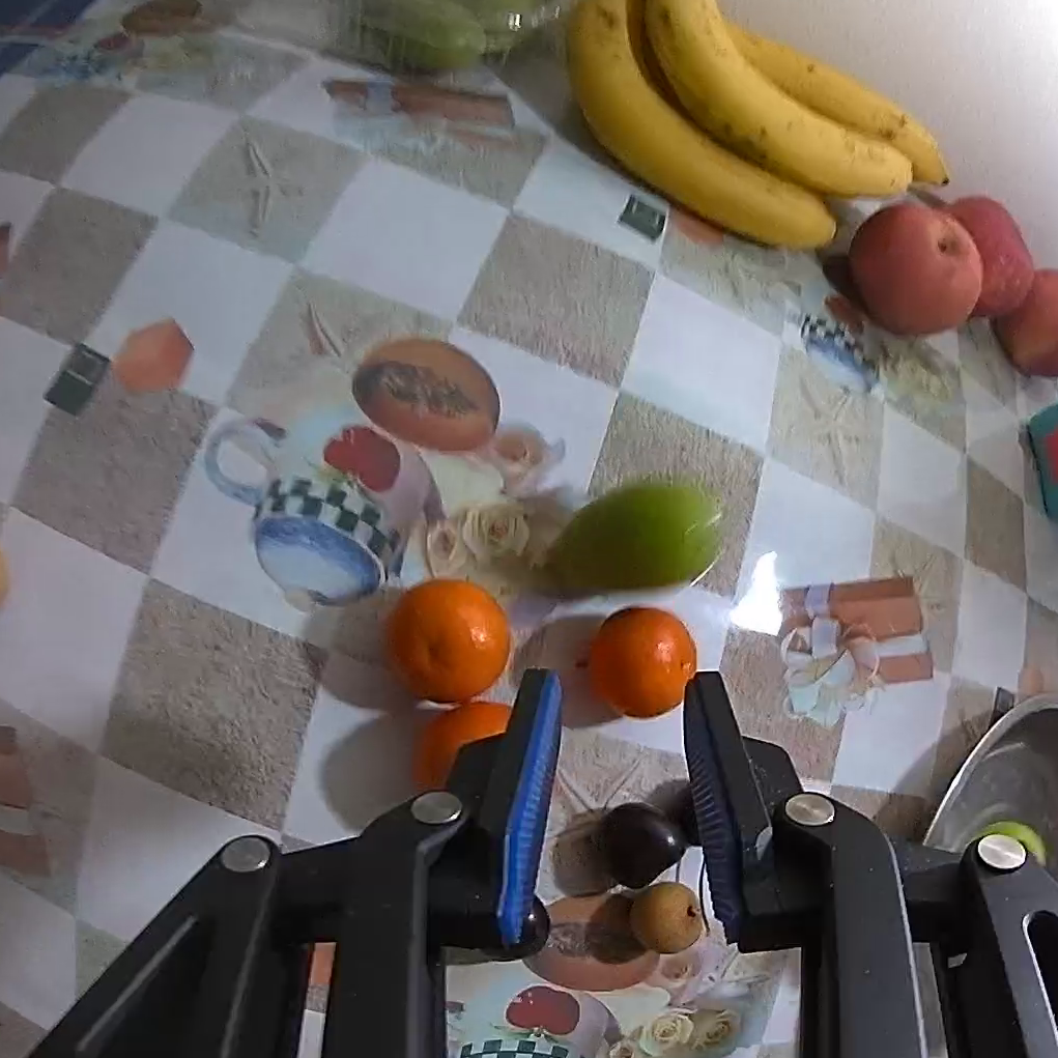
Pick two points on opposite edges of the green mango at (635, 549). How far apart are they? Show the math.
True span ≈ 3.1 cm
Edge pixels: (629, 484), (639, 588)
Apparent span = √((639 - 629)² + (588 - 484)²) = 104 px
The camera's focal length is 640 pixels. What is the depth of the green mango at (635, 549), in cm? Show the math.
Depth = focal length × true span / apparent span = 640 × 3.1 / 104 = 19.1 cm
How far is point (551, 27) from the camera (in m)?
0.239
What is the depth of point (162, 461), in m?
0.171
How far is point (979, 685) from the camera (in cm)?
28.4
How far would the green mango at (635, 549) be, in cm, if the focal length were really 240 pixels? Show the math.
Depth = focal length × true span / apparent span = 240 × 3.1 / 104 = 7.2 cm
